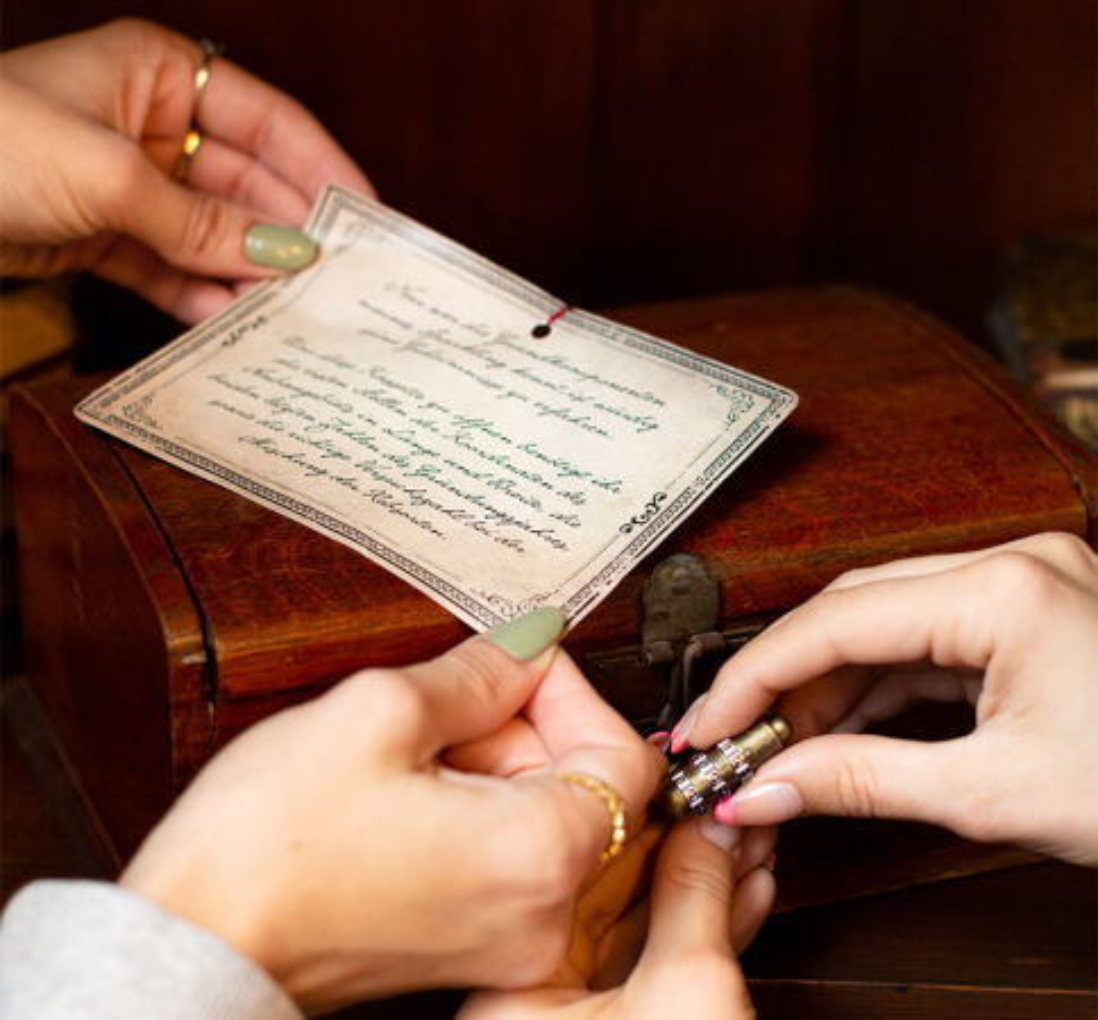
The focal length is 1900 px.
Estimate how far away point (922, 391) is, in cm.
52.2
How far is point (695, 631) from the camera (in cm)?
44.7
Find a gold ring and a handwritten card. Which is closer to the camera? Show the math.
Gold ring: pixel (611, 808), depth ≈ 37.4 cm
Handwritten card: pixel (445, 420), depth ≈ 47.3 cm
Comparison: 37.4 < 47.3
Answer: gold ring
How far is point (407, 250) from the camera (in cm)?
53.8
